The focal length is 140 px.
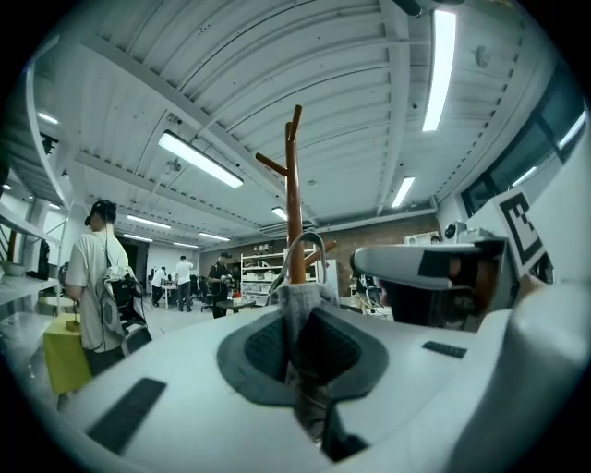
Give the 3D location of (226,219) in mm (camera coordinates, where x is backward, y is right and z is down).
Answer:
(-3296, -1745, -458)

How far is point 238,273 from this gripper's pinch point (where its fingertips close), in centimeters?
533.8

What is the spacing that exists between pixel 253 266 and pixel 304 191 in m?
3.15

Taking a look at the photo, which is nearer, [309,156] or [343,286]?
[309,156]

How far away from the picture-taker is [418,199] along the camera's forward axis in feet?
9.80

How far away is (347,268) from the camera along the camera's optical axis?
391.1 cm

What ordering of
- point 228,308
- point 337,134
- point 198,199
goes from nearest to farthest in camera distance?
point 337,134, point 228,308, point 198,199

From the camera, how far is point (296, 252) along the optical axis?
249 millimetres

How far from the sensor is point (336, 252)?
4119 millimetres

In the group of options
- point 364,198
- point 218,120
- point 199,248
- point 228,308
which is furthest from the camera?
point 199,248

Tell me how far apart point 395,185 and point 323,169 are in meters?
1.75

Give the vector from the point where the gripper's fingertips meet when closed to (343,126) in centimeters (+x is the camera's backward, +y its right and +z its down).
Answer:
(-121.8, 54.9, -136.4)

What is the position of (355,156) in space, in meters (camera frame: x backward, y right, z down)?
(-1.817, 0.891, -1.214)

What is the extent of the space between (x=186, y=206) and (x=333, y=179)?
2.98 m

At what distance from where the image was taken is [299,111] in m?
0.26

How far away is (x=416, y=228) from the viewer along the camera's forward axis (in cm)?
329.8

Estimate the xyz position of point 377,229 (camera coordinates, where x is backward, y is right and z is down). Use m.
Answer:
(-3.809, 2.445, -0.236)

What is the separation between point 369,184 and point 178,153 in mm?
3097

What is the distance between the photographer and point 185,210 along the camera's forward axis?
2775 mm

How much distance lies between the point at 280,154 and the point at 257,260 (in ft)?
12.01

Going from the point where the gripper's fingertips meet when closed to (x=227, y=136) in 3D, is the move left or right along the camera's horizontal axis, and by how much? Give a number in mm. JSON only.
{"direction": "left", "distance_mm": 779}

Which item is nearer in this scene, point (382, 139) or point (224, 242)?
point (382, 139)

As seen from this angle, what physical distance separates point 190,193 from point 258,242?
8.987ft

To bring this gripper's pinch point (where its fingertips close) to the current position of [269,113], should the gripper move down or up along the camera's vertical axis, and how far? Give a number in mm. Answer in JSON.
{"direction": "up", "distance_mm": 1343}

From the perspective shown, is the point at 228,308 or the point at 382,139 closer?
the point at 382,139

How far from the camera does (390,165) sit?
171.7 cm

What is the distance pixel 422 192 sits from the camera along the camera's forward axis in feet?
8.84
